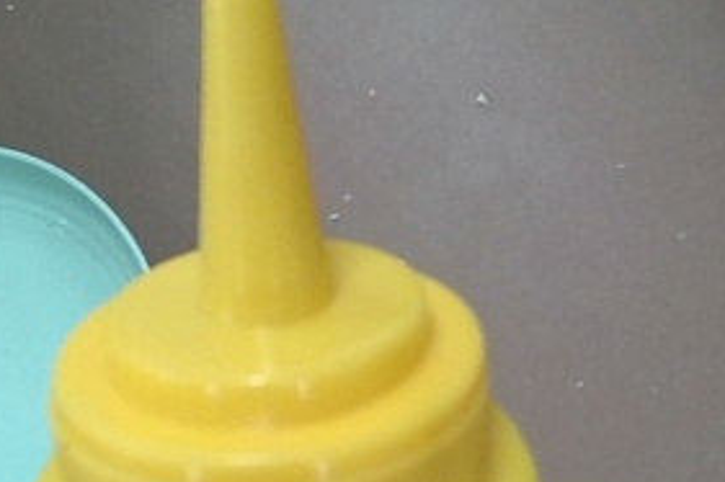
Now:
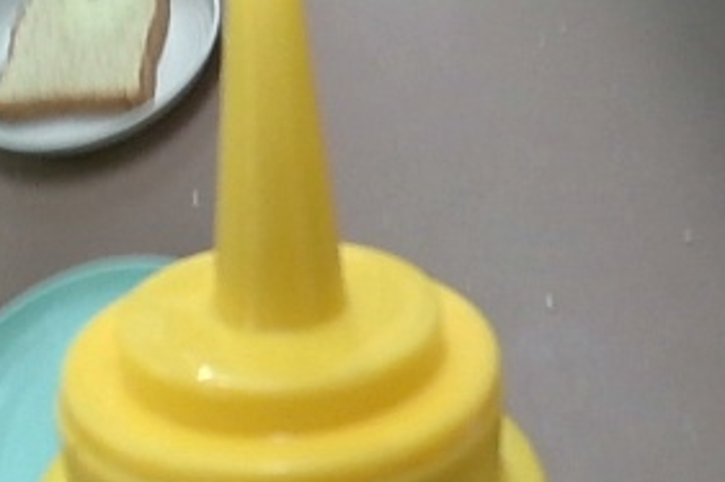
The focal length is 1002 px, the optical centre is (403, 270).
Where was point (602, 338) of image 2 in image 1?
[556, 136]
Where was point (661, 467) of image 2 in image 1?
[657, 299]
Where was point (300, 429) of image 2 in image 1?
moved
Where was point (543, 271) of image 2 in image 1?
[463, 53]
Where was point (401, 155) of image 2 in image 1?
out of view
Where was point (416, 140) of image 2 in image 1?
out of view
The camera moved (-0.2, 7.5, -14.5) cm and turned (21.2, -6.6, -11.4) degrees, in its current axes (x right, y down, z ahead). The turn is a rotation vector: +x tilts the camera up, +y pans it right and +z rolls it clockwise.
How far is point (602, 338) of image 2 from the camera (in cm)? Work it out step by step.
Same point in image 1: (556, 136)
Lens distortion: small
With the camera's turn undone = (556, 136) rotated by (-21.2, 6.6, 11.4) degrees = (669, 559)
Shift in y = 559 − 338 = 221 px
Pixels from centre = 559 − 270 = 289 px
Depth = (focal length × move down − pixels from centre × move ahead) / shift = (1002 × 7.5 − 289 × (-14.5)) / 221 = (7515 − (-4190.5)) / 221 = 11705.5 / 221 = 53.0 cm
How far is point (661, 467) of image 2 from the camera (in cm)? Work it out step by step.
Same point in image 1: (657, 299)
Lens distortion: small
With the camera's turn undone = (657, 299) rotated by (-21.2, 6.6, 11.4) degrees = (763, 771)
Shift in y = 771 − 467 = 304 px
Pixels from centre = 771 − 270 = 501 px
Depth = (focal length × move down − pixels from centre × move ahead) / shift = (1002 × 7.5 − 501 × (-14.5)) / 304 = (7515 − (-7264.5)) / 304 = 14779.5 / 304 = 48.6 cm
